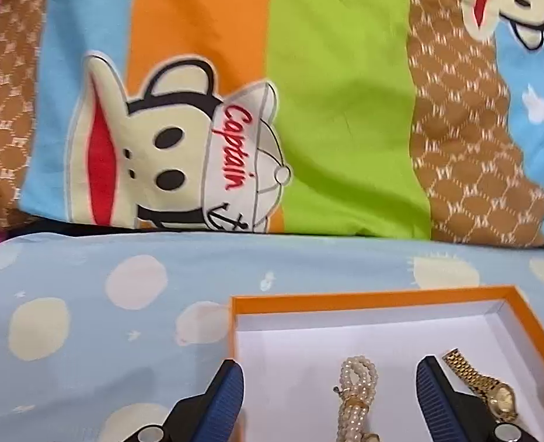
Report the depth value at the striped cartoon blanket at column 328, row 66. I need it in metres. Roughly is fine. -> 0.32m.
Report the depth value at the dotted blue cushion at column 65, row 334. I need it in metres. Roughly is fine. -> 0.20m.
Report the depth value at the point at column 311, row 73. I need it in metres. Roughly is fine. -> 0.32m.
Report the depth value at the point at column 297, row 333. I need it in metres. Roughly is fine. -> 0.21m.
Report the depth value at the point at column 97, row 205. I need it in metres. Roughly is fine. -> 0.31m.
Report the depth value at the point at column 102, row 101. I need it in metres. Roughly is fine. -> 0.28m.
